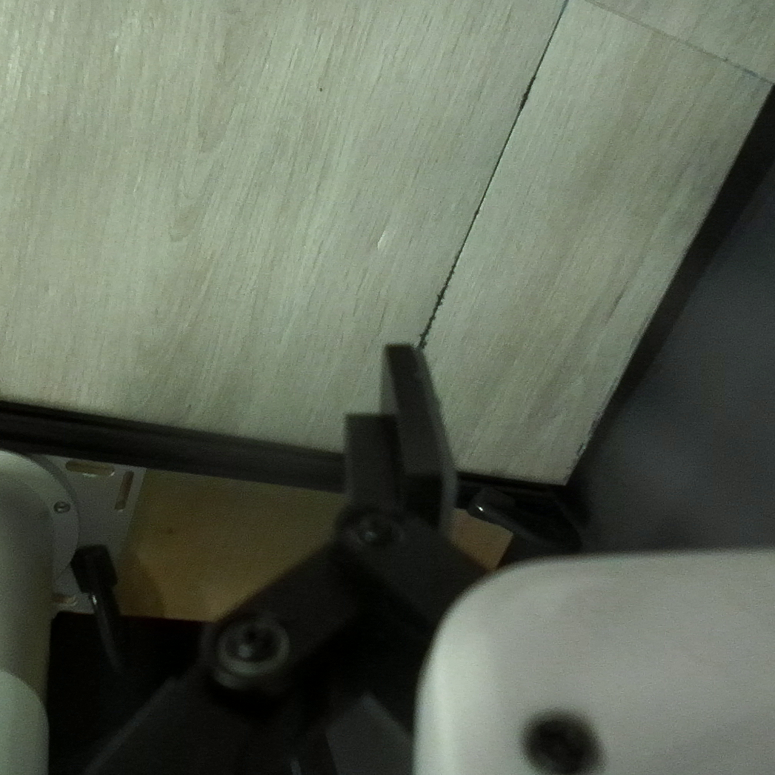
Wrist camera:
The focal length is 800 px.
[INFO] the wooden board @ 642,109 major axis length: 29 centimetres.
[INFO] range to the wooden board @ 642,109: 46 centimetres.
